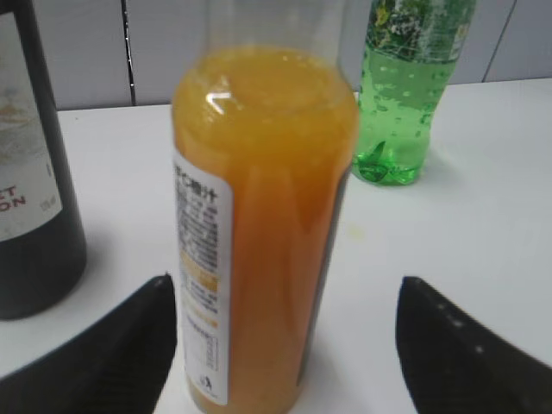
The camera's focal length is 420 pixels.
> What depth would a depth sensor at the camera report for the point at x=187, y=191?
Measured from the camera, the point at x=187, y=191 is 11.0 centimetres away.
> What depth would a depth sensor at the camera report for the point at x=110, y=157?
Measured from the camera, the point at x=110, y=157 is 32.2 centimetres away.
> What depth would a depth sensor at the camera report for the point at x=468, y=146?
Measured from the camera, the point at x=468, y=146 is 37.5 centimetres away.
> What depth would a depth sensor at the camera report for the point at x=354, y=214?
Measured from the camera, the point at x=354, y=214 is 28.8 centimetres away.
> What depth would a depth sensor at the camera report for the point at x=9, y=335?
Measured from the camera, the point at x=9, y=335 is 19.7 centimetres away.
> What depth would a depth sensor at the camera report for the point at x=447, y=371?
Measured from the camera, the point at x=447, y=371 is 8.8 centimetres away.
